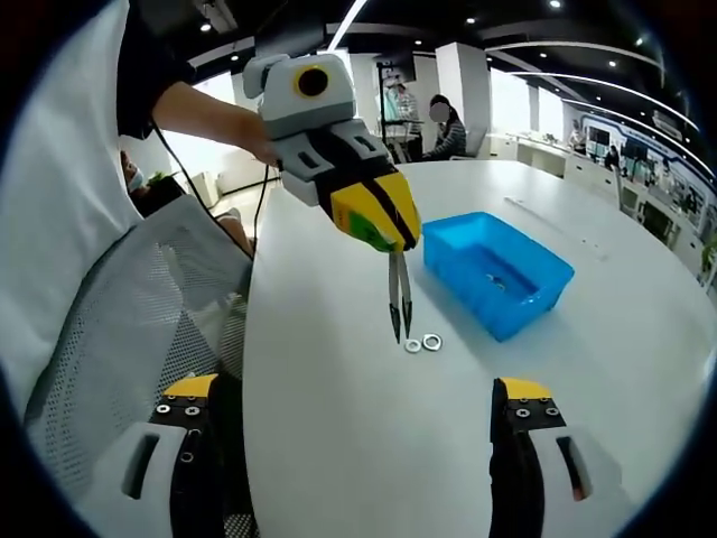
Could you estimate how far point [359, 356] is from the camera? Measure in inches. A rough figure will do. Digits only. 8
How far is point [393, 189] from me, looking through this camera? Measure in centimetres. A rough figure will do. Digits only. 13
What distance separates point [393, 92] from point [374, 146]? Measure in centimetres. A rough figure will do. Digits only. 199
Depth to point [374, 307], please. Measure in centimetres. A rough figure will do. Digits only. 25
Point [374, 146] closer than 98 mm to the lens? no
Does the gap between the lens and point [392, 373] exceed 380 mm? no
